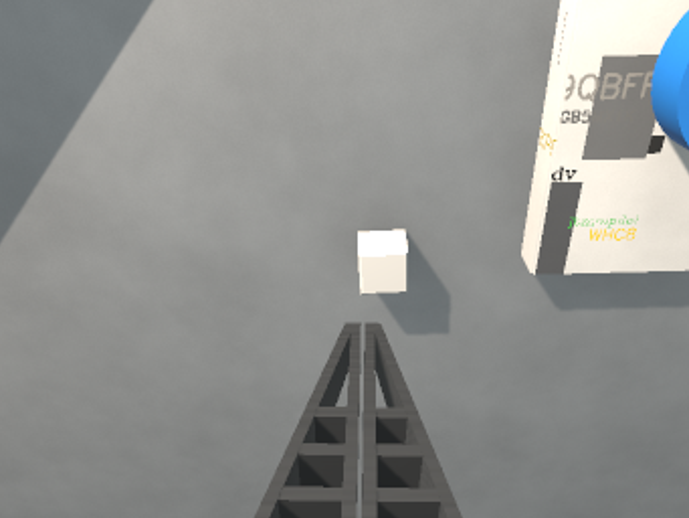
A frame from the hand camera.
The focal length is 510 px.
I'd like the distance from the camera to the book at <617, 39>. approximately 17.8 centimeters
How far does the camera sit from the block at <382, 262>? approximately 22.4 centimeters
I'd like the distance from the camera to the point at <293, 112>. approximately 21.4 centimeters
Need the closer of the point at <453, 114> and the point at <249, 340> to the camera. the point at <453, 114>
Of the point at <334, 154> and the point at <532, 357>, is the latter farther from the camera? yes
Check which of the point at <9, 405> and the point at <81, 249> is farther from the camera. the point at <9, 405>
